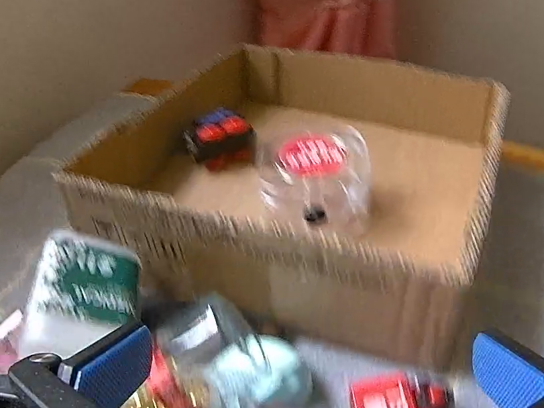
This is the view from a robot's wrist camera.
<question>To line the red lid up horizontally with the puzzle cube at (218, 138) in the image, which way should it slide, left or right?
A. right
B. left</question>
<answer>B. left</answer>
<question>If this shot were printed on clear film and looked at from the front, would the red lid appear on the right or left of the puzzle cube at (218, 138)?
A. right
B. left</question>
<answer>A. right</answer>
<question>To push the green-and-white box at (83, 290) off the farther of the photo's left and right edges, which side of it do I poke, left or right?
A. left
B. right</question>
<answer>A. left</answer>
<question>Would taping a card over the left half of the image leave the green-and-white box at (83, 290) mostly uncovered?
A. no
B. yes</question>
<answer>A. no</answer>
